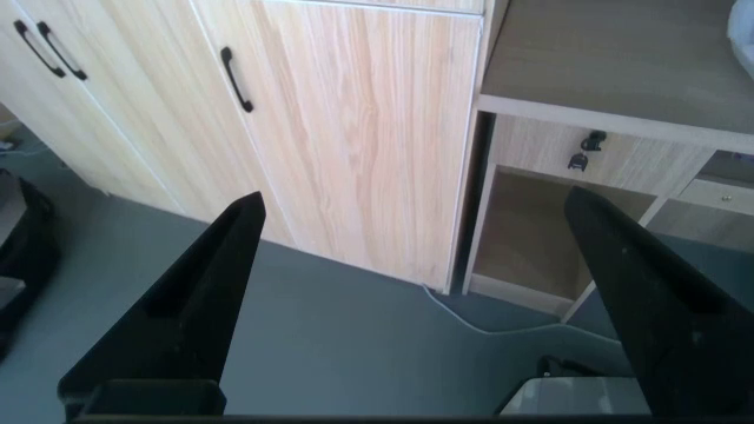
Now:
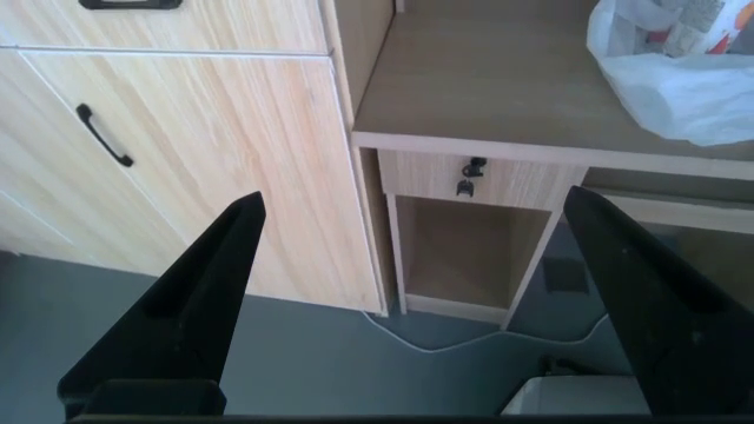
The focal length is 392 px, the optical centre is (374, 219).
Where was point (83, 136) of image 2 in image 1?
[215, 79]
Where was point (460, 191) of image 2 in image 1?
[571, 165]
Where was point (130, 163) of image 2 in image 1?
[250, 109]
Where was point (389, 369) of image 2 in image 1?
[446, 344]
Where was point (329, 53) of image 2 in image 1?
[482, 13]
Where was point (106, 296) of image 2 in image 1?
[183, 242]
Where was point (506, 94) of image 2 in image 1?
[632, 74]
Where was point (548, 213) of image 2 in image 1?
[653, 198]
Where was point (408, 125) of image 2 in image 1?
[535, 93]
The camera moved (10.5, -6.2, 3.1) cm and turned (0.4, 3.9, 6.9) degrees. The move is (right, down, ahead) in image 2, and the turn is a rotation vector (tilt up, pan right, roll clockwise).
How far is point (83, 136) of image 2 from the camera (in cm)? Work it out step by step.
Same point in image 1: (215, 79)
Lens distortion: small
With the camera's turn undone = (215, 79) rotated by (-0.4, -3.9, -6.9) degrees = (167, 100)
Shift in x = 167 - 83 = 84 px
Pixels from centre = 167 - 374 = -207 px
Depth = (focal length * move right - pixels from centre * move ahead) / shift = (392 * 10.5 - (-207) * 3.1) / 84 = (4116 - (-641.7)) / 84 = 4757.7 / 84 = 56.6 cm
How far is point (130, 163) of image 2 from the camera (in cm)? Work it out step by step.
Same point in image 1: (250, 109)
Lens distortion: small
With the camera's turn undone = (250, 109) rotated by (-0.4, -3.9, -6.9) degrees = (208, 127)
Shift in x = 208 - 130 = 78 px
Pixels from centre = 208 - 374 = -166 px
Depth = (focal length * move right - pixels from centre * move ahead) / shift = (392 * 10.5 - (-166) * 3.1) / 78 = (4116 - (-514.6)) / 78 = 4630.6 / 78 = 59.4 cm
